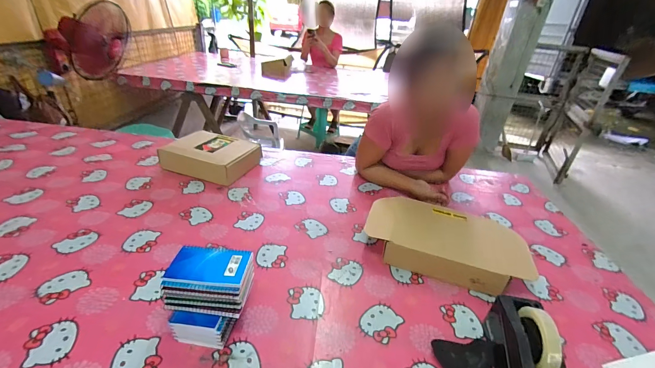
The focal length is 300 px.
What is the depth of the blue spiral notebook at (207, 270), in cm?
53.6
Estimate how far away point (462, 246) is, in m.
0.719
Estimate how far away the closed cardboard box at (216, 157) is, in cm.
107.4
